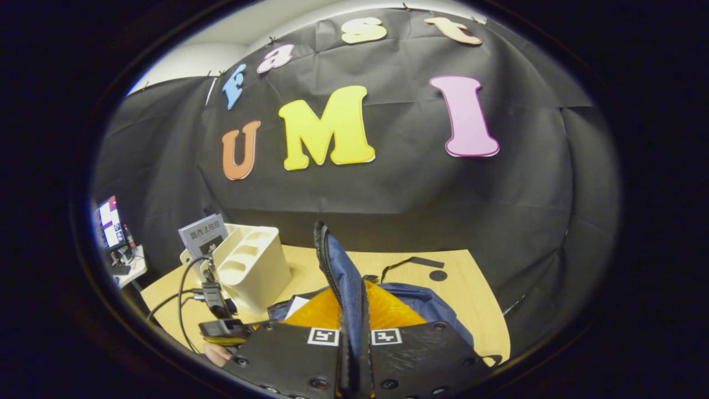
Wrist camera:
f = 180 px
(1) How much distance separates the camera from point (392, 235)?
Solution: 59.0 cm or so.
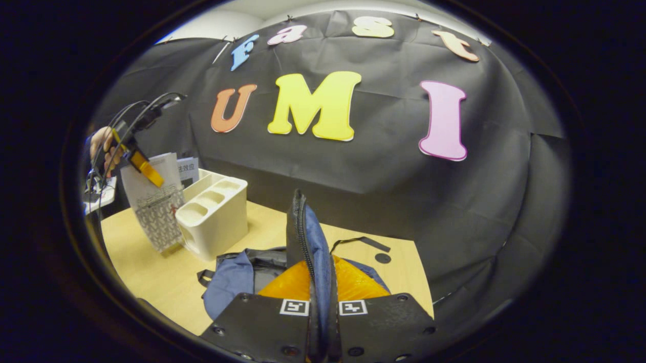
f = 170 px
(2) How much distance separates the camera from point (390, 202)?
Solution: 51.8 cm or so.
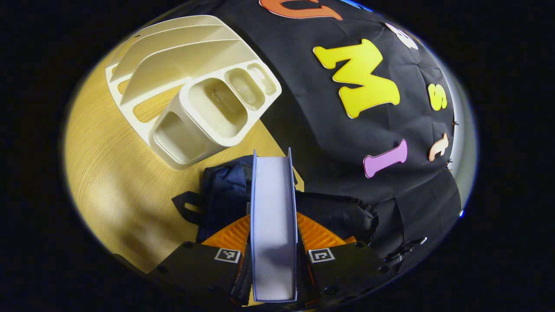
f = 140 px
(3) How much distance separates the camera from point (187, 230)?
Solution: 16.5 cm or so.
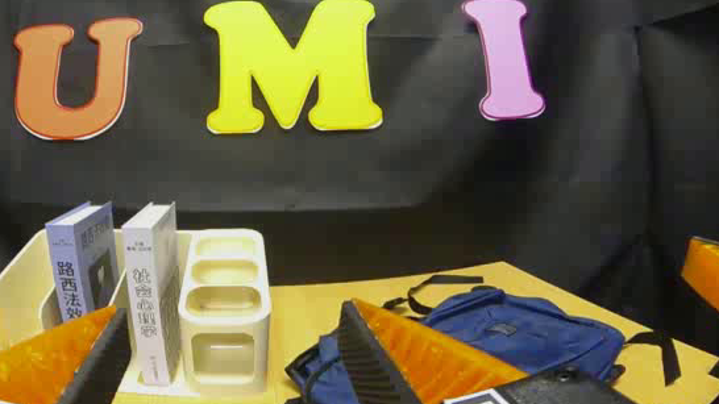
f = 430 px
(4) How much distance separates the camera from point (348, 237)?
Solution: 81.8 cm or so.
